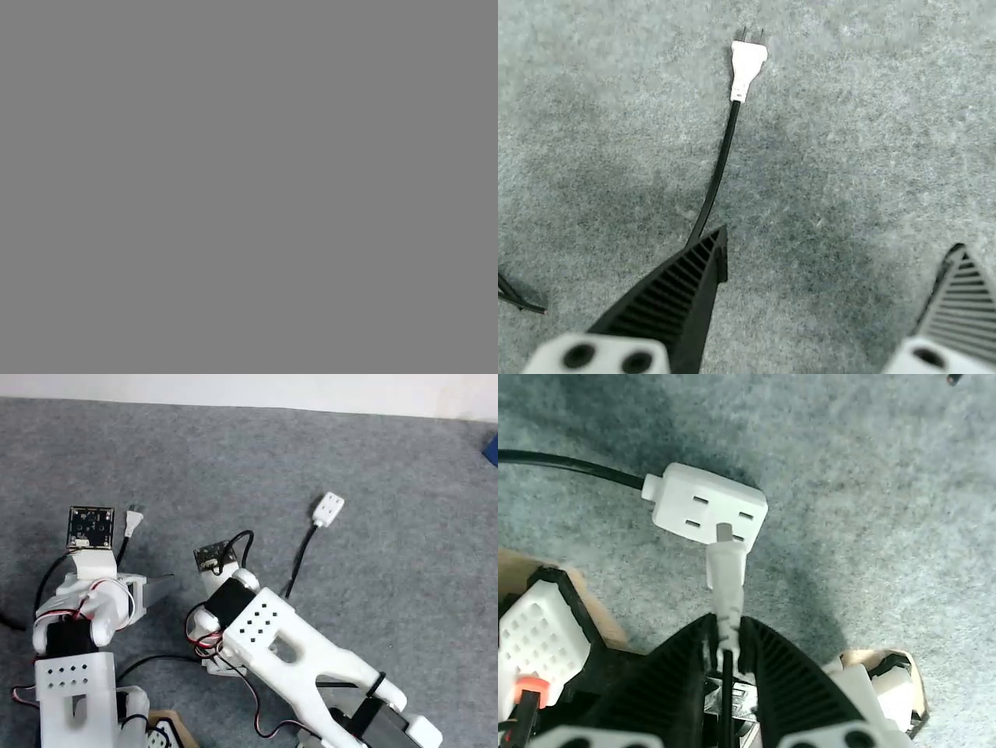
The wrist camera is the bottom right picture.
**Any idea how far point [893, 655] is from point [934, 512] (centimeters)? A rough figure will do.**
10 cm.

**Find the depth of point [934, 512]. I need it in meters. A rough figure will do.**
0.18 m.

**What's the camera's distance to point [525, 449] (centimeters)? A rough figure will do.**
16 cm.

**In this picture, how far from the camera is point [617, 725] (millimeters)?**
78 mm.

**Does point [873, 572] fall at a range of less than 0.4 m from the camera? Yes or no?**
Yes.

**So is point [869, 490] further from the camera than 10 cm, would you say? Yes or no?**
Yes.

